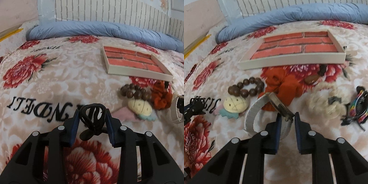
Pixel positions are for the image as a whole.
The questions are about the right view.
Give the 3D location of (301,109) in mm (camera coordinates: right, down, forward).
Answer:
(47, 32, 173)

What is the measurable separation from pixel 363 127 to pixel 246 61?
33.8cm

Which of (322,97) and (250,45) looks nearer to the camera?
(322,97)

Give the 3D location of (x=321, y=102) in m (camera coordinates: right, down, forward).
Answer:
(0.081, 0.019, 0.158)

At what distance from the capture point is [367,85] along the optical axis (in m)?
0.15

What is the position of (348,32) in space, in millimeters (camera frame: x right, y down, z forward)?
(338, -286, 296)

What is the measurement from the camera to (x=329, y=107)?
5.54 inches

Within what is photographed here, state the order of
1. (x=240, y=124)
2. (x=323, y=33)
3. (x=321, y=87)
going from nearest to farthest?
(x=321, y=87) < (x=240, y=124) < (x=323, y=33)

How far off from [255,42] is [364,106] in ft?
1.90

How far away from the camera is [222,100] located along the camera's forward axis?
0.26 meters

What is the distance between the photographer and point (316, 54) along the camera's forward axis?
0.21 m

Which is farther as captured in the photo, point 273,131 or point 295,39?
point 295,39

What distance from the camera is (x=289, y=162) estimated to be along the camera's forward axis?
0.12m

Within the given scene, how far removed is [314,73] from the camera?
224 millimetres

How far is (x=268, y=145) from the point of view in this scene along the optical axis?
6.9 cm

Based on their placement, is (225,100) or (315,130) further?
(225,100)

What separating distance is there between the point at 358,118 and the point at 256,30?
3.081ft

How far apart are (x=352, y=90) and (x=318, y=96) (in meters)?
0.08

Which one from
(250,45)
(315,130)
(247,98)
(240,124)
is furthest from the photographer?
(250,45)

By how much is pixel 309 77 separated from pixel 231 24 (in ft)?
3.79

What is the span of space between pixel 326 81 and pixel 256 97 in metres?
0.17

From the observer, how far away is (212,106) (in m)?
0.26

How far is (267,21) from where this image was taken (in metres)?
0.67
